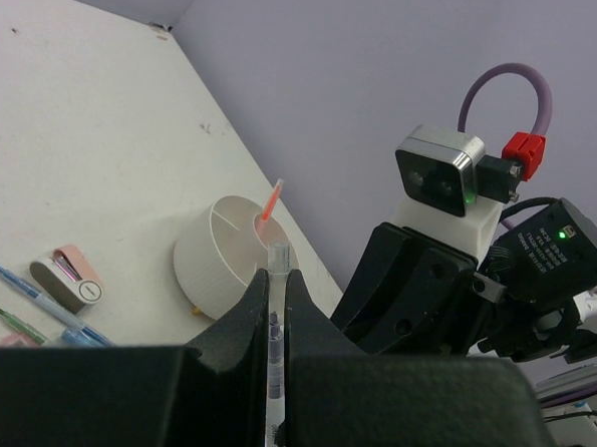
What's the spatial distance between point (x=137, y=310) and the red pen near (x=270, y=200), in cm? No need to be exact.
roughly 19 centimetres

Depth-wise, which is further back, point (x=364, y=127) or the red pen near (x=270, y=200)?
point (x=364, y=127)

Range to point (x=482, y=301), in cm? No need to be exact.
roughly 20 centimetres

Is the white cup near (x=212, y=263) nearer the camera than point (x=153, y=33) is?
yes

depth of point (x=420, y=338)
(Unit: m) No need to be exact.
roughly 0.20 metres

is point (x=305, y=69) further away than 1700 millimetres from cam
no

